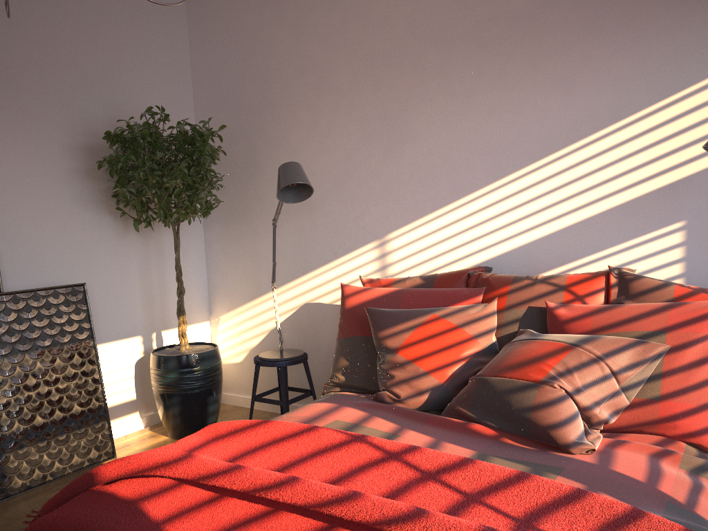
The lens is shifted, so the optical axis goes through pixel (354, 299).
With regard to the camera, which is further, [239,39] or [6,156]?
[239,39]

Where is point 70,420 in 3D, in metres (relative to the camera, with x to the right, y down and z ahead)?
(-1.55, 0.66, 3.35)

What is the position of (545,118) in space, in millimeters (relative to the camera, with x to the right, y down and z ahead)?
(936, -885, 2999)

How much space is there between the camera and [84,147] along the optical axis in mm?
3639

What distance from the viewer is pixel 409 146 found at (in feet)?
11.2

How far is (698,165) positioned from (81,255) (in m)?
3.29

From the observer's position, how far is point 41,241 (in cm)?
344

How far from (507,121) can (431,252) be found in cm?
80

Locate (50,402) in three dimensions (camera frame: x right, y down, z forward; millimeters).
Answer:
(-1621, 552, 3266)

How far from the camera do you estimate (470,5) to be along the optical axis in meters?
3.13

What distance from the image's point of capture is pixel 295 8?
373 cm

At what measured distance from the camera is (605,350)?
7.13 feet

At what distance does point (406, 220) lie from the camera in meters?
3.50

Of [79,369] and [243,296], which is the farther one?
[243,296]

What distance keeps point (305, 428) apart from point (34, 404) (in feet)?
6.38

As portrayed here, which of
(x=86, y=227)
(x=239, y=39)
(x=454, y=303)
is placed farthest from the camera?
(x=239, y=39)

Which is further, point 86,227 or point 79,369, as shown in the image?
point 86,227

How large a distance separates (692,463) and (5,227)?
11.0 ft

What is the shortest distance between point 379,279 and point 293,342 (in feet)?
3.19

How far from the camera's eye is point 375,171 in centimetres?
357

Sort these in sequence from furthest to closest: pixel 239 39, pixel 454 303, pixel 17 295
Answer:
pixel 239 39 > pixel 17 295 > pixel 454 303

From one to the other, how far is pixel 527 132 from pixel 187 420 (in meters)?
2.54

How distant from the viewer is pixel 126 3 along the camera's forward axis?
12.6 ft
